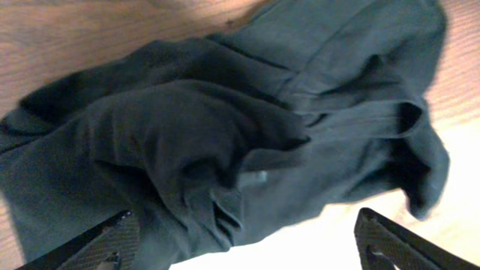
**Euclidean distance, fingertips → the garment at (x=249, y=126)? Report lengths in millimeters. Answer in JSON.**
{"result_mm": 55}

